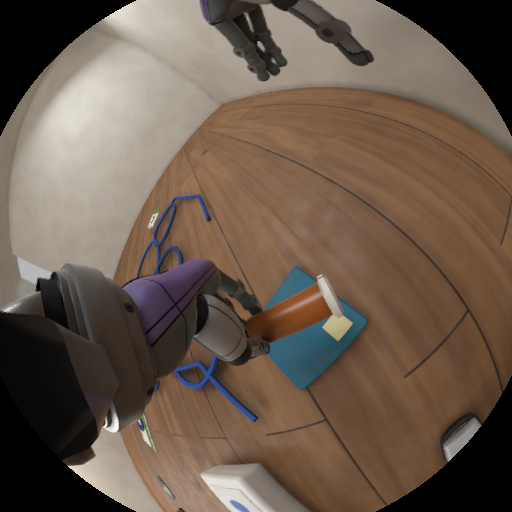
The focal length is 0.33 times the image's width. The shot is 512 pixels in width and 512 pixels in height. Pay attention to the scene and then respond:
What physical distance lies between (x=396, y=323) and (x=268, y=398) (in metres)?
0.26

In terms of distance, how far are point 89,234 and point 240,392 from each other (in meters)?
2.94

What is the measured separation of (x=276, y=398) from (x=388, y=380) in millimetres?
196

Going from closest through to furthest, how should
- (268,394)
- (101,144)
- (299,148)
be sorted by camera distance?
(268,394)
(299,148)
(101,144)

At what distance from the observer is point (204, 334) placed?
0.08 meters

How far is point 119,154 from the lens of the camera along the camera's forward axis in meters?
1.32

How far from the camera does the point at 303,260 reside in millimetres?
299

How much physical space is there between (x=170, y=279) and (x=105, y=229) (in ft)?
9.31

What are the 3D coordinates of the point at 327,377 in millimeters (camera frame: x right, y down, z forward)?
(112, 191, 203)

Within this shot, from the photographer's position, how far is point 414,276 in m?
0.17

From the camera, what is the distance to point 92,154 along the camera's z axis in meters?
1.10

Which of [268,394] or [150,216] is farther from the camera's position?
[150,216]

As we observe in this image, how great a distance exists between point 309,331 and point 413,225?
0.799ft

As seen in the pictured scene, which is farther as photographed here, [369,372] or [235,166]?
[235,166]

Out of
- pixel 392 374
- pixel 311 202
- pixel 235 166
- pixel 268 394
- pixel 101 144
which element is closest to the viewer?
pixel 392 374

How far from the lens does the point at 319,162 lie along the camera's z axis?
33.9 cm

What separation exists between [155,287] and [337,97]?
2.391 feet

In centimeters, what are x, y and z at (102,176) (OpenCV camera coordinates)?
(-194.6, -100.8, 135.8)

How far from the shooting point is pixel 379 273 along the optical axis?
0.685ft

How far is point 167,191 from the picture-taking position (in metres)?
1.15

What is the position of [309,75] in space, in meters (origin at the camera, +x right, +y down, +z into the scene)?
(0.232, -0.783, 0.409)

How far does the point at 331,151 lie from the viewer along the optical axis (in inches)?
12.84
